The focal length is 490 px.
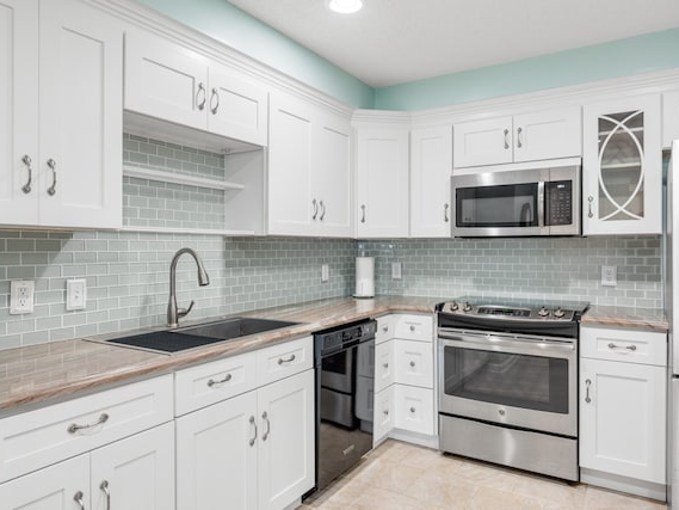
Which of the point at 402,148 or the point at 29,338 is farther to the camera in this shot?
the point at 402,148

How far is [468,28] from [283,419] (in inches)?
92.3

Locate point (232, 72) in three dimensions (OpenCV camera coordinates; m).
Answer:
(-0.53, -0.90, 2.39)

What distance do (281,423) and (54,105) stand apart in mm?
1566

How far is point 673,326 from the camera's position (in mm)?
2339

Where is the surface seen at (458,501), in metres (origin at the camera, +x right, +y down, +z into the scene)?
(0.62, 1.27, 2.54)

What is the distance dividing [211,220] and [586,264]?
94.3 inches

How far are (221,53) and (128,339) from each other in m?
1.38

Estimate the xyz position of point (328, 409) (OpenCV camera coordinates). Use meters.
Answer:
(-0.06, 0.80, 2.52)

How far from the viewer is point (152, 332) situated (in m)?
2.18

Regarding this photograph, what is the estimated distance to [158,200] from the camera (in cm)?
236

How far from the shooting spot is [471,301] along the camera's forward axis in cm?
345

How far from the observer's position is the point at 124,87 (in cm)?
187

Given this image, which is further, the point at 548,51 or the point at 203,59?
the point at 548,51

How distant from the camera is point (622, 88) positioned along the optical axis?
284cm

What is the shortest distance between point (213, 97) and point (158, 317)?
1083 mm

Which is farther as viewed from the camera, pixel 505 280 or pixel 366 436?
pixel 505 280

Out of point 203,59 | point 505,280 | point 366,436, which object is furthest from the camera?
point 505,280

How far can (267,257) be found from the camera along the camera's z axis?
3.07m

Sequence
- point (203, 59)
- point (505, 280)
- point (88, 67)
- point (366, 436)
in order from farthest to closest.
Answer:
1. point (505, 280)
2. point (366, 436)
3. point (203, 59)
4. point (88, 67)

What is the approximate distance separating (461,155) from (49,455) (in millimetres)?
2835

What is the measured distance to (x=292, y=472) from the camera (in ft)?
7.53

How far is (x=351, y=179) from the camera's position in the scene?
338 cm
